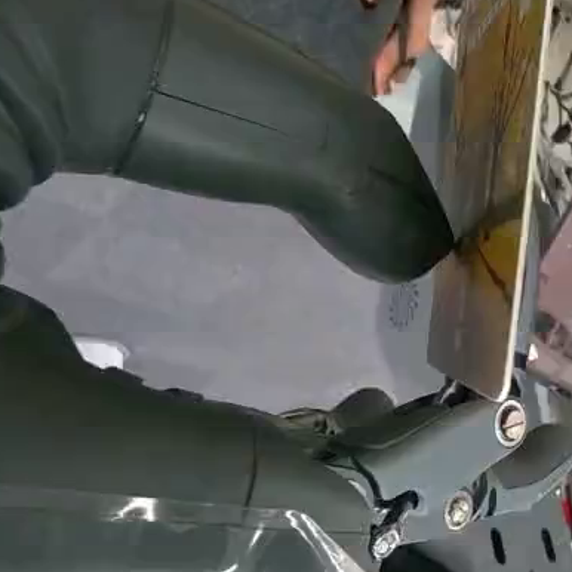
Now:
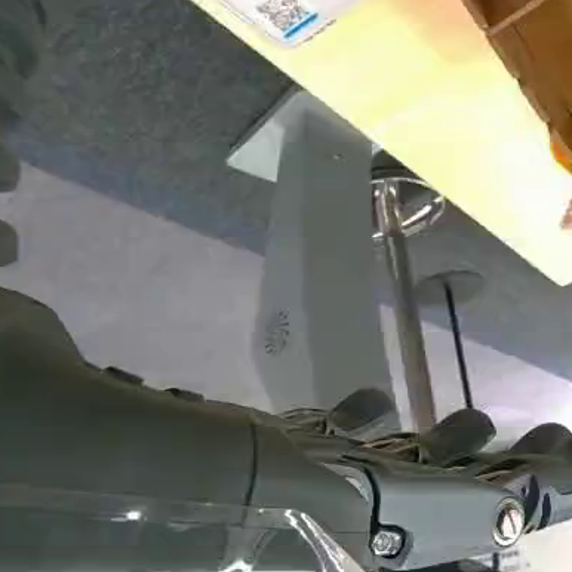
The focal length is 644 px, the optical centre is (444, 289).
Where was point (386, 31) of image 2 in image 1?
out of view
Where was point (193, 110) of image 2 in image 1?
[324, 49]
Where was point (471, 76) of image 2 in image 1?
out of view
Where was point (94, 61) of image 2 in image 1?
out of view
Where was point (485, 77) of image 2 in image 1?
out of view
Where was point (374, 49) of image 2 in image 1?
out of view
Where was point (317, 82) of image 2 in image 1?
out of view
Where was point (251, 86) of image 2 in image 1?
[388, 20]
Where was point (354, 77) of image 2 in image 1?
out of view
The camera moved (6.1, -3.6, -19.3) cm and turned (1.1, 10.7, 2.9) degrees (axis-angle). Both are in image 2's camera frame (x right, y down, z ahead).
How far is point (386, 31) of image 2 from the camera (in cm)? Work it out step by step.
Same point in image 1: out of view, so can't triangulate
Estimated depth ~ 36.2 cm
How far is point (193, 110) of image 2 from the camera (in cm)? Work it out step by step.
Same point in image 1: (324, 49)
Lens distortion: small
Without the rotation = (324, 49) rotated by (-1.1, -10.7, -2.9) degrees = (182, 60)
Parallax in y = 60 - 110 = -50 px
Pixels from centre = 60 - 289 = -229 px
Depth = (focal length * move down - pixels from centre * move ahead) / parallax = (644 * (-3.6) - (-229) * (-19.3)) / (-50) = (-2318.4 - 4419.7) / (-50) = -6738.1 / (-50) = 134.8 cm
